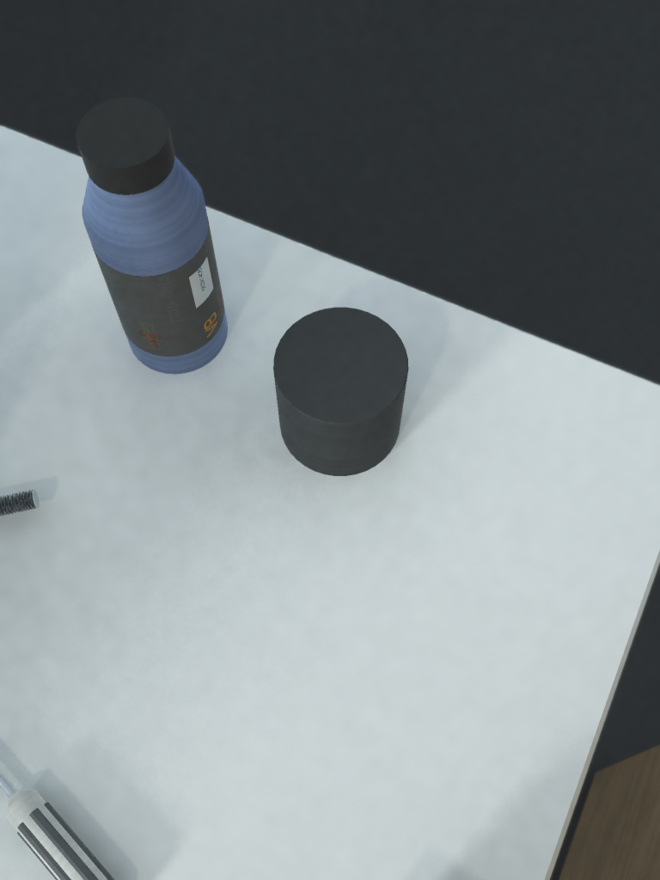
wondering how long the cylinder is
6.8 centimetres

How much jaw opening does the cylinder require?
4.7 centimetres

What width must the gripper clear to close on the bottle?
4.3 centimetres

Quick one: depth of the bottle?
32.5 centimetres

